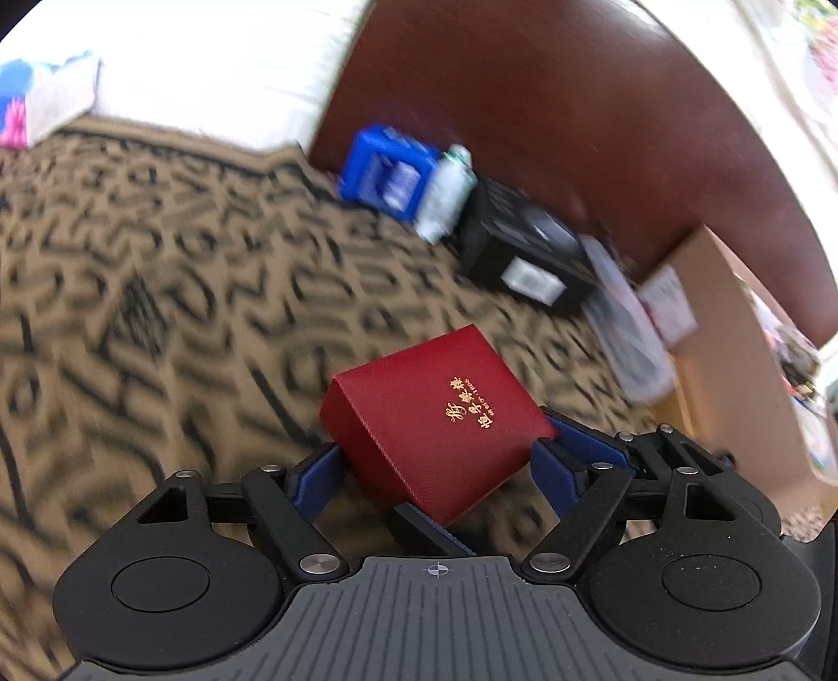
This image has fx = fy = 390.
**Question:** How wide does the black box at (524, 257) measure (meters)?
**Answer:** 0.112

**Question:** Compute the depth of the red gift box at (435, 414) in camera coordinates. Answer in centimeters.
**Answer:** 14.2

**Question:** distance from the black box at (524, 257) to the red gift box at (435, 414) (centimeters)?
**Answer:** 15.3

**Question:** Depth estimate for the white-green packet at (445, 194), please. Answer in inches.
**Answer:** 10.2

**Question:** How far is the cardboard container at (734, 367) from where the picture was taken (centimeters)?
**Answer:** 25.4

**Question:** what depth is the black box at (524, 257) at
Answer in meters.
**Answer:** 0.253

